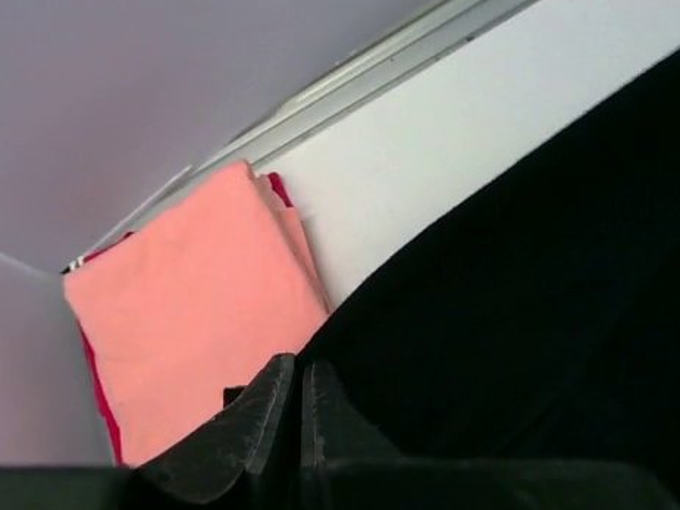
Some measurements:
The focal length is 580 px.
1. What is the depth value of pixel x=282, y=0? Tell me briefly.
511 mm.
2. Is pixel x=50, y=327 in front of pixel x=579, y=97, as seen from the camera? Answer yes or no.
No.
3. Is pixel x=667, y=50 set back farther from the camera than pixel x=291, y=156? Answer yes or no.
No.
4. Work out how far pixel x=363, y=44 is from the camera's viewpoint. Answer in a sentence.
That's 595 mm.
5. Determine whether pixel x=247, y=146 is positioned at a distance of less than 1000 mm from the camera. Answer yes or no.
Yes.
